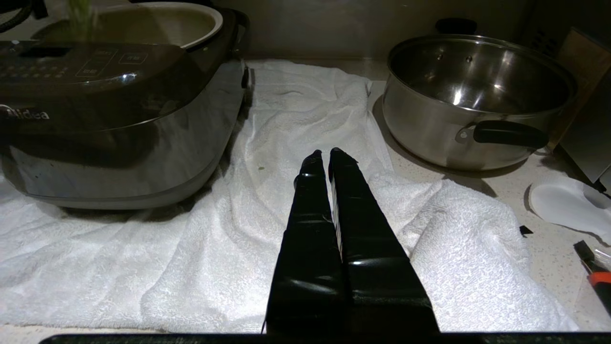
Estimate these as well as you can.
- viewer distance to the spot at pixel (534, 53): 46.7 centimeters
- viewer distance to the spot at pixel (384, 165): 44.3 centimeters
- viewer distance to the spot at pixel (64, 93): 24.6 centimeters
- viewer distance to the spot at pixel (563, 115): 44.7 centimeters
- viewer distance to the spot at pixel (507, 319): 24.0 centimeters
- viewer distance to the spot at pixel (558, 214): 39.7 centimeters
